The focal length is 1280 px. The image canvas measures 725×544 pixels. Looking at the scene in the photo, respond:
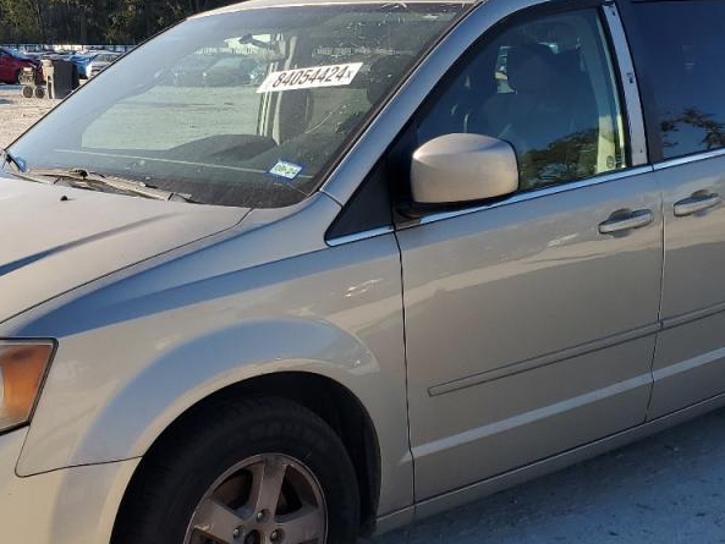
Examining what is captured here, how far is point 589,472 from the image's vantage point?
499 centimetres

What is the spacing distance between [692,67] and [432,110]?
4.42 feet

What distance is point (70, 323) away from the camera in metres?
3.00

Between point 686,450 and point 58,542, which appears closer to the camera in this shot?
point 58,542

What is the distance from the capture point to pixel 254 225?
3.44 m

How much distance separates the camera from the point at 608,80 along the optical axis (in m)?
4.38

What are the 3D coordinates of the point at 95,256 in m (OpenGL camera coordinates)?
(-0.68, 0.04, -3.27)

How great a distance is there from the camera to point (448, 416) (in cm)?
383

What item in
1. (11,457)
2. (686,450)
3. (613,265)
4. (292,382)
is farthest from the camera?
(686,450)

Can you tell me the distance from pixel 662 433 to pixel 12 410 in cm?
331

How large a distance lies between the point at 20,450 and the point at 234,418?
0.57m

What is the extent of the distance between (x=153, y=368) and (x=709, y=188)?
7.69ft

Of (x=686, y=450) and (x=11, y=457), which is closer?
(x=11, y=457)

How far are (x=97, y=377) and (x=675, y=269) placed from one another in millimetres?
2280

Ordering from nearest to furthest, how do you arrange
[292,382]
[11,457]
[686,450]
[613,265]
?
[11,457] < [292,382] < [613,265] < [686,450]

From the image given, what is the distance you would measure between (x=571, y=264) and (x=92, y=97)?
6.12 ft

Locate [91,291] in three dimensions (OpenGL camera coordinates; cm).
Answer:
(-66, -5, -309)

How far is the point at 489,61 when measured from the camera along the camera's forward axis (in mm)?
4034

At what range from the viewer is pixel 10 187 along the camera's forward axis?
160 inches

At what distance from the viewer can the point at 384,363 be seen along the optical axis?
11.8 ft

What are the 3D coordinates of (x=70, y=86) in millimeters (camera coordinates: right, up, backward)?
(-1286, 813, -5682)

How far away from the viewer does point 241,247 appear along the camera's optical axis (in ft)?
11.0
